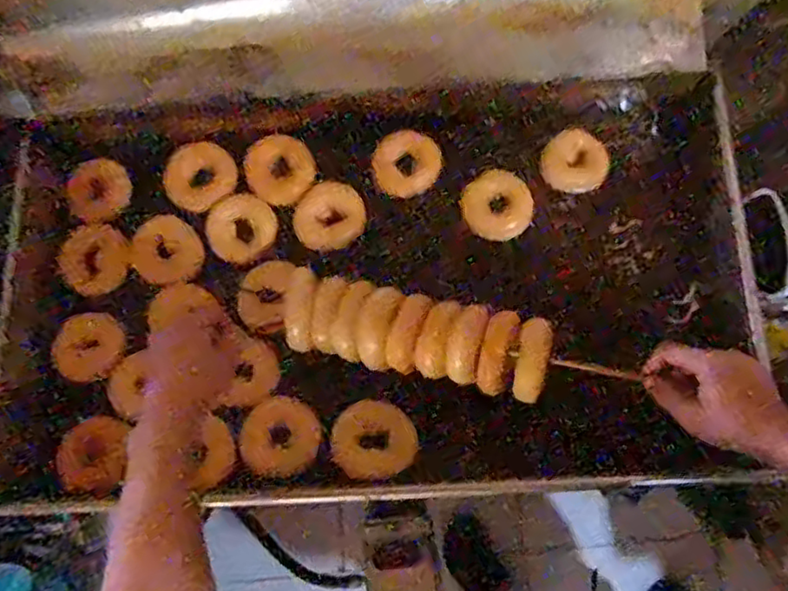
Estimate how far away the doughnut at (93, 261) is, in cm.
86.9
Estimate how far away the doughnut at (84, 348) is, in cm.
83.7
